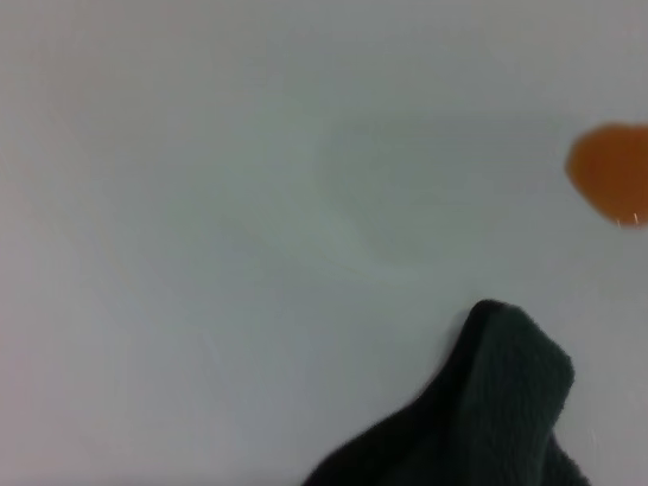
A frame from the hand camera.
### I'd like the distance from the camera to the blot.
about 26.7cm

